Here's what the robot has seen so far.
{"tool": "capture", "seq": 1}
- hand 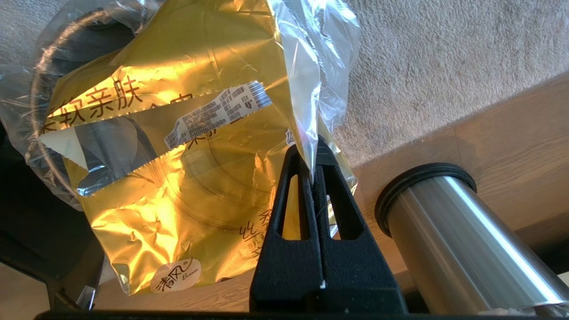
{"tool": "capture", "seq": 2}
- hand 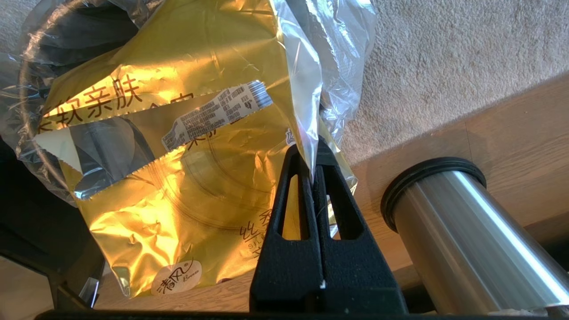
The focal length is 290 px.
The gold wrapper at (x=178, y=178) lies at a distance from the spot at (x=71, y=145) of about 0.04 m.
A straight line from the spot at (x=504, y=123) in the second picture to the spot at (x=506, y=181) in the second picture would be 0.17 m long.
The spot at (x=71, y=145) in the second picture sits 0.12 m from the camera.
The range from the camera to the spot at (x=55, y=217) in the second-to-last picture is 0.42 m.
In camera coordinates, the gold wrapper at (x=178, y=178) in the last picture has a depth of 0.14 m.
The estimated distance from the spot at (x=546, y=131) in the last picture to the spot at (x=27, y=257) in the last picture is 0.89 m.
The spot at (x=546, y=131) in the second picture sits 0.57 m from the camera.
